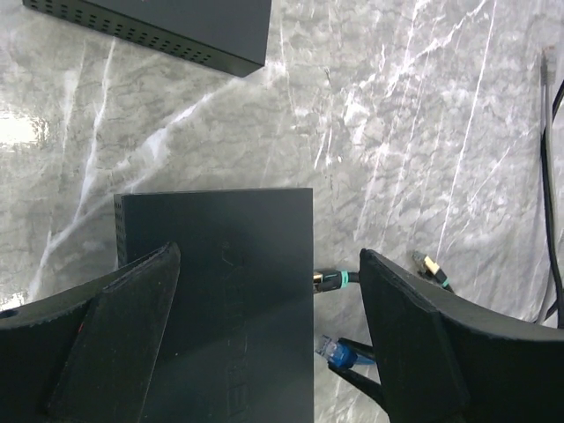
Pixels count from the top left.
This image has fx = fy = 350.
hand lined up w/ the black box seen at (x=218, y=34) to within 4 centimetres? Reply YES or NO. NO.
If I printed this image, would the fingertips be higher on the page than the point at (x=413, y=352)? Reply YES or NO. YES.
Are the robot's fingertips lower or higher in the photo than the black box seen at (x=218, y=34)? Lower.
